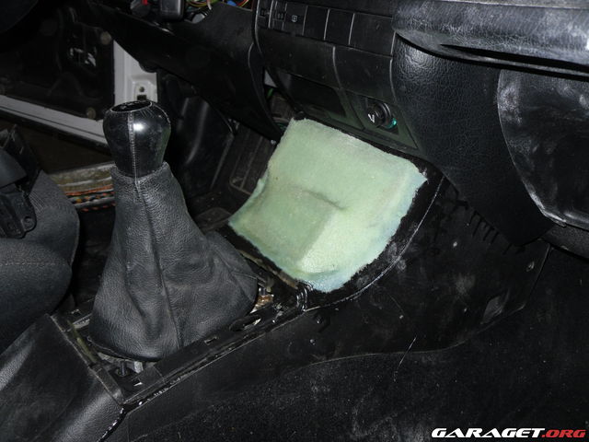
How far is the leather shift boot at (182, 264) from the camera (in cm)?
51.9
